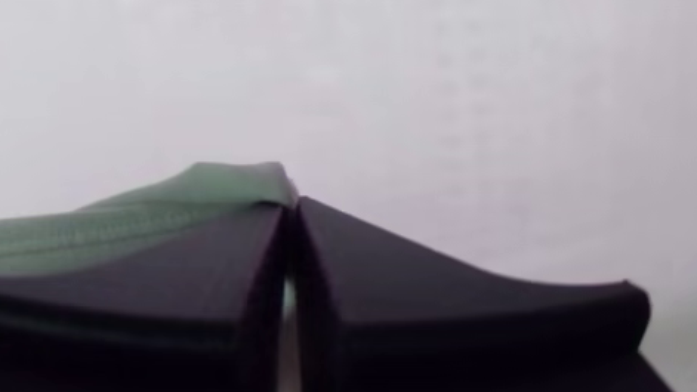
Q1. Depth estimate for the surface at 381,142, please.
A) 398 millimeters
B) 226 millimeters
A1. A)

Q2. please estimate depth for the surface at 386,213
A) 749 millimeters
B) 427 millimeters
A2. B)

Q3. How far is it from the surface at 386,213 over to the surface at 381,142?
A) 64 millimeters
B) 135 millimeters
A3. A)

Q4. At what distance from the camera does the surface at 261,80 appear?
A) 373 millimeters
B) 194 millimeters
A4. A)

Q5. What's the distance from my viewpoint to the surface at 505,250?
A) 449 millimeters
B) 894 millimeters
A5. A)

Q6. how far between the surface at 51,178 and the surface at 384,110
A) 152 millimeters
B) 304 millimeters
C) 608 millimeters
D) 76 millimeters
A6. B)

Q7. Let me know the depth of the surface at 51,178.
A) 411 millimeters
B) 647 millimeters
C) 262 millimeters
A7. A)

Q8. Say the depth of the surface at 480,142.
A) 90 millimeters
B) 43 millimeters
C) 190 millimeters
D) 400 millimeters
A8. D)

